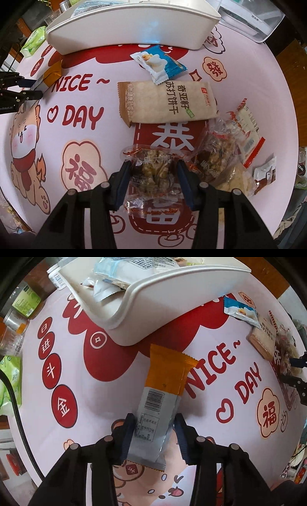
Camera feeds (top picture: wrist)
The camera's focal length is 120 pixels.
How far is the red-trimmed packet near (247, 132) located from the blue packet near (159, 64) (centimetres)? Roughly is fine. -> 15 centimetres
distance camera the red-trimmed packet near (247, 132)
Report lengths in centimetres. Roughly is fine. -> 13 centimetres
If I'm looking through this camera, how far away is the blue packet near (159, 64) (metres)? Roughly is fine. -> 0.13 metres
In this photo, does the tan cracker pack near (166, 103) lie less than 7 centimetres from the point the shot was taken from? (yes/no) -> no
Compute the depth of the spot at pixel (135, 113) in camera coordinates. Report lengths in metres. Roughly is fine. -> 0.13 metres
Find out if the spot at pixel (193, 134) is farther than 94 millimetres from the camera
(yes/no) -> yes
